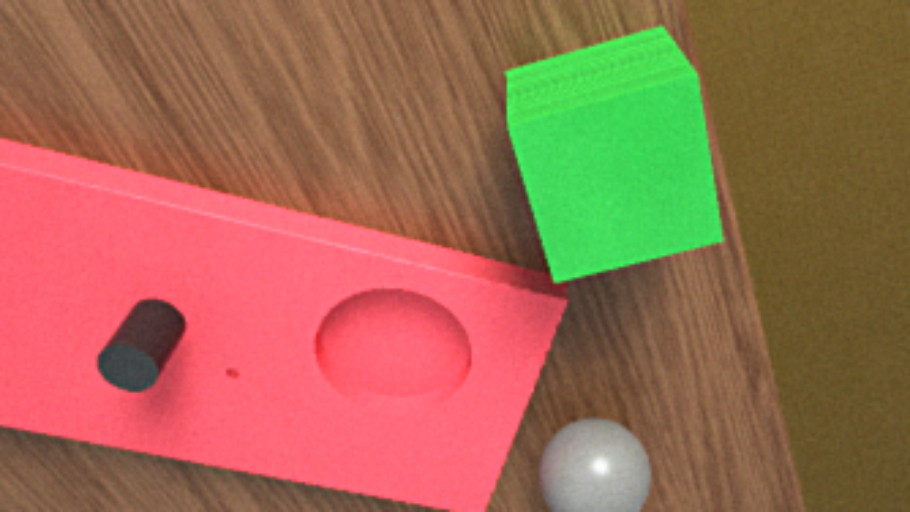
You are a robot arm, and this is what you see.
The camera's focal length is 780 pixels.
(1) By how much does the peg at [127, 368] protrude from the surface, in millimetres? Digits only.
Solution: 24
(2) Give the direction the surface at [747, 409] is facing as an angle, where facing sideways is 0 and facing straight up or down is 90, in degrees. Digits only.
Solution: 90
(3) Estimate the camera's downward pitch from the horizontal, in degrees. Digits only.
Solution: 60
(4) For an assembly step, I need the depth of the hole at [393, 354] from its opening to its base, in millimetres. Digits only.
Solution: 9
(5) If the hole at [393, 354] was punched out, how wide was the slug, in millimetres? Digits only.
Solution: 51
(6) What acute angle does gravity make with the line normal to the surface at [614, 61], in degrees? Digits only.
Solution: 90
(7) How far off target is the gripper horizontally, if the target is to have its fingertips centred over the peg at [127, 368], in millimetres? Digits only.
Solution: 113
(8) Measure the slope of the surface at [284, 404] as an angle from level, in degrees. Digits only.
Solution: 0
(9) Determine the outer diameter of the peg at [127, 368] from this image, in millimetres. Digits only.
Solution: 17
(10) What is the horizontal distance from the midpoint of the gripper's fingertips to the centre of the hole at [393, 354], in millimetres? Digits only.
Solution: 54
